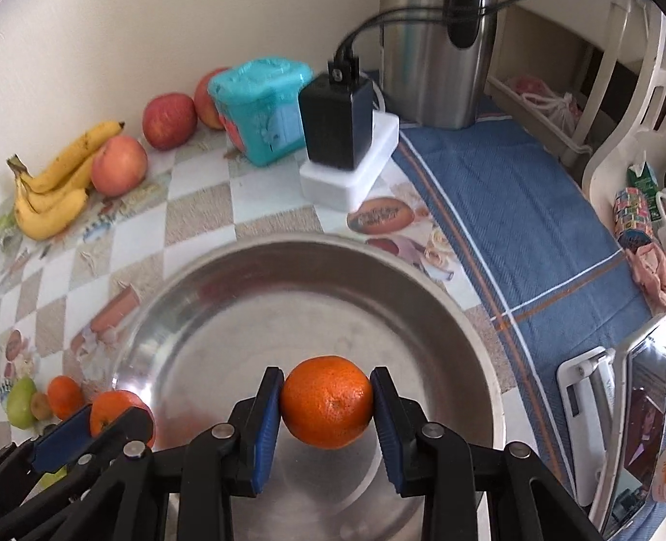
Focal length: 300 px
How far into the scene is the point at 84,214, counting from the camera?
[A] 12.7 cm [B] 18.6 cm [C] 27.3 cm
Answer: [C] 27.3 cm
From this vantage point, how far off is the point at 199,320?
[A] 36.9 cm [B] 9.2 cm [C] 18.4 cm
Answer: [C] 18.4 cm
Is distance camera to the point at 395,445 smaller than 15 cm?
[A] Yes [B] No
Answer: [A] Yes
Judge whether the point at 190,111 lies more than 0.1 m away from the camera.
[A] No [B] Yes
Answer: [B] Yes
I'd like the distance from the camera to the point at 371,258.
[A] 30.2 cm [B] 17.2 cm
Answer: [B] 17.2 cm
